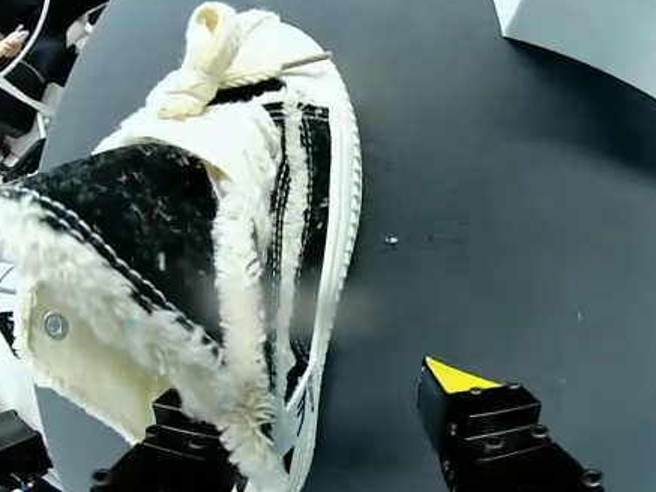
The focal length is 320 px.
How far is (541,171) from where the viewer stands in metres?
0.144

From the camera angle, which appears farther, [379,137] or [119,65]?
[119,65]

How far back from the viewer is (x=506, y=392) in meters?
0.074

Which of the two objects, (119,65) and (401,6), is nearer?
(401,6)

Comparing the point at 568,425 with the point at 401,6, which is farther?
the point at 401,6

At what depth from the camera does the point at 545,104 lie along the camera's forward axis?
0.146 metres

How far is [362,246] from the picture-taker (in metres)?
0.154

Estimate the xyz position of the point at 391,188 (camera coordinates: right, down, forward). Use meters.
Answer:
(0.031, -0.029, 0.154)

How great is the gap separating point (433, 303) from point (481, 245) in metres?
0.038

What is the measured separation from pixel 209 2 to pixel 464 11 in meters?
0.193

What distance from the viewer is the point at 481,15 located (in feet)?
0.509

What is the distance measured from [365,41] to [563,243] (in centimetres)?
16.6

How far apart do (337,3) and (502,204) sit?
0.552 ft

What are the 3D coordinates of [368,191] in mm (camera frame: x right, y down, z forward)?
(20, -27, 156)

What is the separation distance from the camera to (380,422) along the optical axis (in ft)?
0.475

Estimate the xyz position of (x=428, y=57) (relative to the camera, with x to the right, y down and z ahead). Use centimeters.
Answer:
(5.7, -11.2, 15.7)

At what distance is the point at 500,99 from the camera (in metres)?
0.150

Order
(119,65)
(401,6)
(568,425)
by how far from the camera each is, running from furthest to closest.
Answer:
1. (119,65)
2. (401,6)
3. (568,425)

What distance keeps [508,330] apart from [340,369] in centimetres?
8.9

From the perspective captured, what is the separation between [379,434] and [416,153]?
14.8 centimetres

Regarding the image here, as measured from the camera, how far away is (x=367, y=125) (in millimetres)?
158

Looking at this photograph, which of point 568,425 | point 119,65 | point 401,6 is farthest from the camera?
point 119,65

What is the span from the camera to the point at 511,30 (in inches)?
5.80
